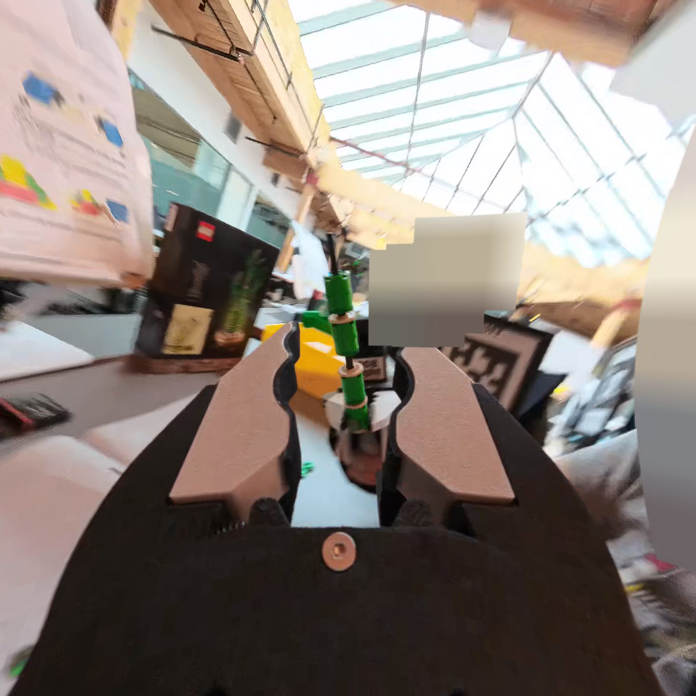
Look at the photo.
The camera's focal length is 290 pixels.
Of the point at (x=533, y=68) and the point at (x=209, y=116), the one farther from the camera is the point at (x=209, y=116).
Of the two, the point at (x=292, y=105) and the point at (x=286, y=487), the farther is the point at (x=292, y=105).
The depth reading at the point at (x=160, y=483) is 0.065 m.
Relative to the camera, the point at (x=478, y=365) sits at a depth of 0.730 m.
